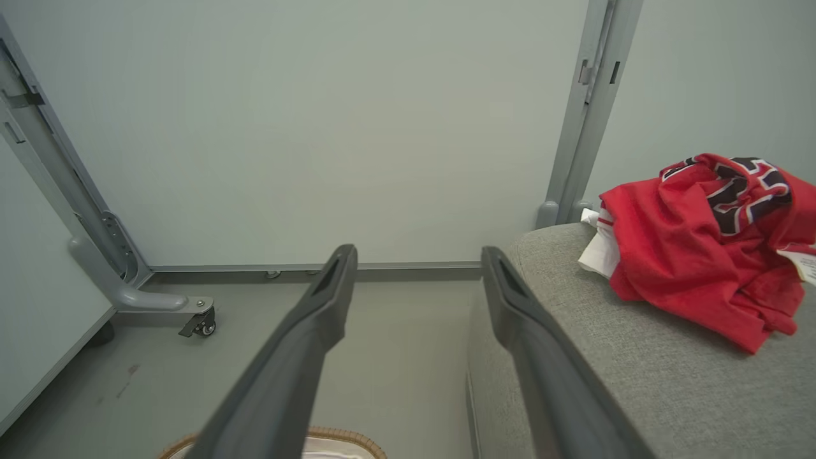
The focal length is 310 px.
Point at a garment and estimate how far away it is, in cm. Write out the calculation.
Location: (695, 248)
Edge pixels: (672, 313), (738, 158)
Span in pixels = √((738 − 672)² + (313 − 158)²) = 168 px
Actual span ≈ 12.3 cm
Distance = focal length × actual span ÷ span in pixels = 310 × 12.3 ÷ 168 = 22.7 cm
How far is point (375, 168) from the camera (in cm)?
62.0
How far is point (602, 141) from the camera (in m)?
0.584
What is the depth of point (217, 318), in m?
0.725
